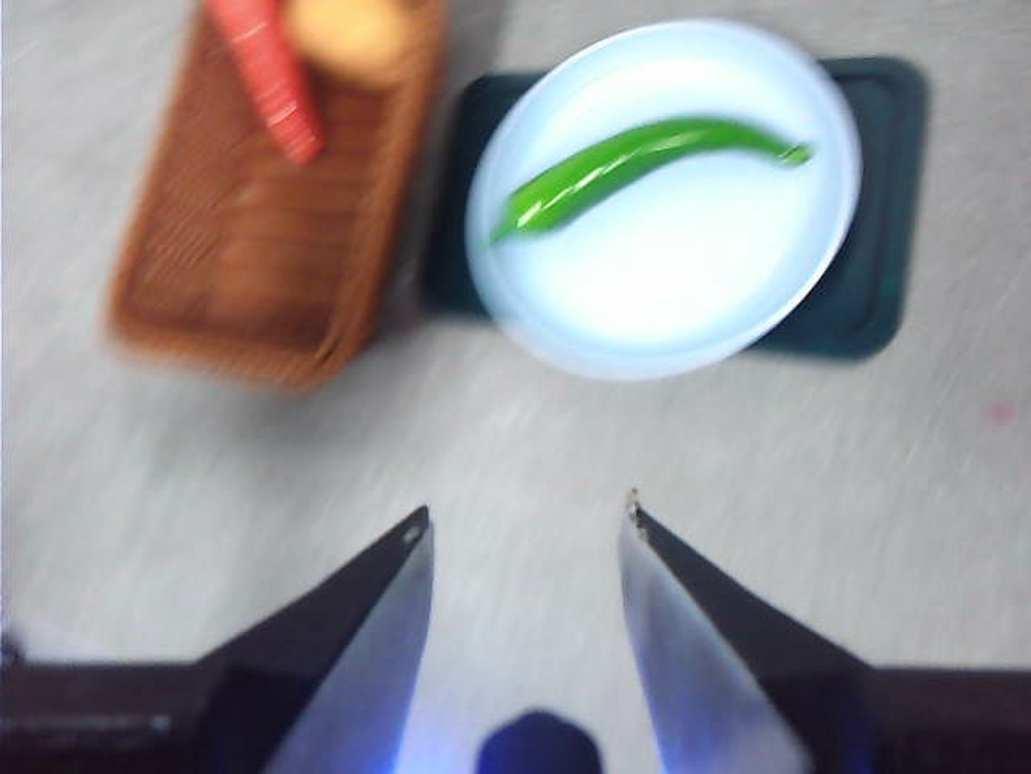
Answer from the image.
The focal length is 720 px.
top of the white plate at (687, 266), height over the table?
3.2 centimetres
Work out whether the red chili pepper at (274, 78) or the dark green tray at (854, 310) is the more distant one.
the red chili pepper
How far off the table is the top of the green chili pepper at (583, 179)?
3.6 centimetres
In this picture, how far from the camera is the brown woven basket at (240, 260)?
49.5 centimetres
